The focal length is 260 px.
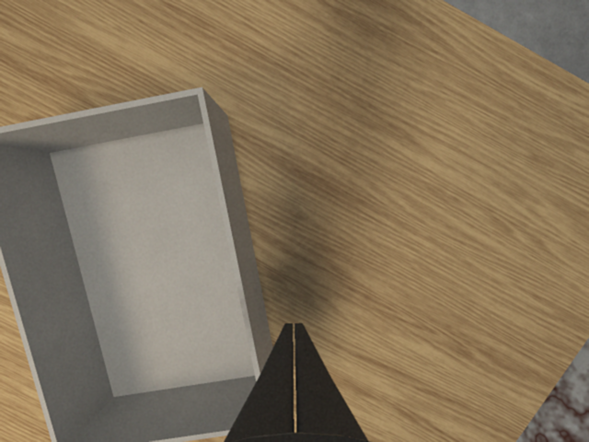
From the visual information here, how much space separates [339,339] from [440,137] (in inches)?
8.95

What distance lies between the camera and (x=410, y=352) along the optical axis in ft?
0.885

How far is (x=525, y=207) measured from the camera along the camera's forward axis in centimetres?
25.3

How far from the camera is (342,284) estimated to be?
264 mm

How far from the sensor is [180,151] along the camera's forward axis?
0.825 feet

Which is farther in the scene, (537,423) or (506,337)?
(537,423)

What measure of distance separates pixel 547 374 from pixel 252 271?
12.89 inches

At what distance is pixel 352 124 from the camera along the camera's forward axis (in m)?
0.248

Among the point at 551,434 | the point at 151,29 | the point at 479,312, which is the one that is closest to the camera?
the point at 151,29

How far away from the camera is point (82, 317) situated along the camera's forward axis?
259 millimetres

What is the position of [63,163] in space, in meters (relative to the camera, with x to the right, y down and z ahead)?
(-0.231, -0.057, 0.255)

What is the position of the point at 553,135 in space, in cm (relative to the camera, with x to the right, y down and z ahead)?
(24.9, -8.2, 24.5)

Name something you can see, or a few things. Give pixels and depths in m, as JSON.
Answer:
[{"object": "bin", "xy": [132, 269], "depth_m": 0.264}]

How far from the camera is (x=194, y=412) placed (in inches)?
9.30

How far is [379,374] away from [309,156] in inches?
9.49

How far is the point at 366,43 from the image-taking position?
0.790 ft

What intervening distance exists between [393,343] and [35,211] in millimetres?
367
